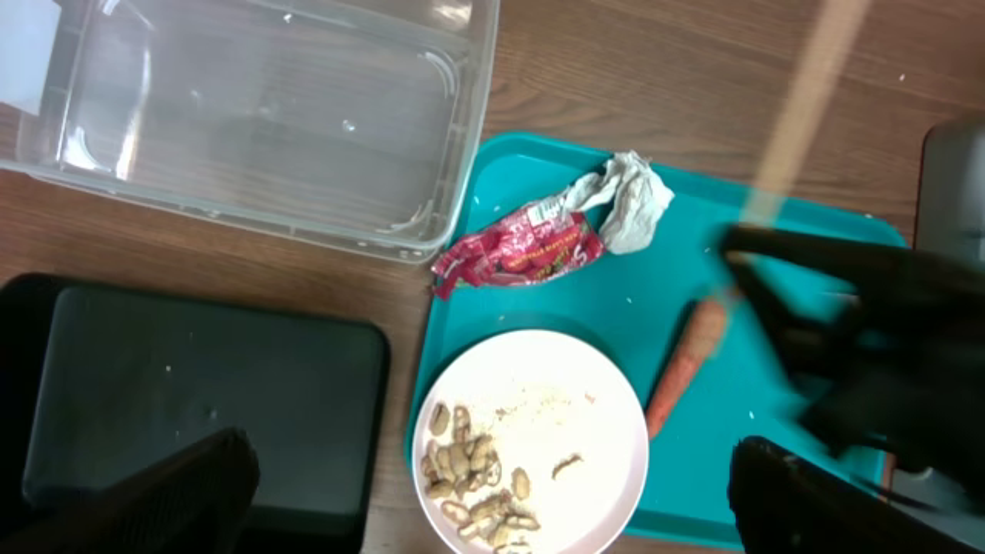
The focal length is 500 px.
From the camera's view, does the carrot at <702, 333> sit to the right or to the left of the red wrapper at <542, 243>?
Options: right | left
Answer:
right
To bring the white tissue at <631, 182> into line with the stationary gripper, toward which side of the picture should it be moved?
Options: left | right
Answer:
left
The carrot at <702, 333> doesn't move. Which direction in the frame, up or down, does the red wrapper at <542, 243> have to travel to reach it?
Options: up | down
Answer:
down
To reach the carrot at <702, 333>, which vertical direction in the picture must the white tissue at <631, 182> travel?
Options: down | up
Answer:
down
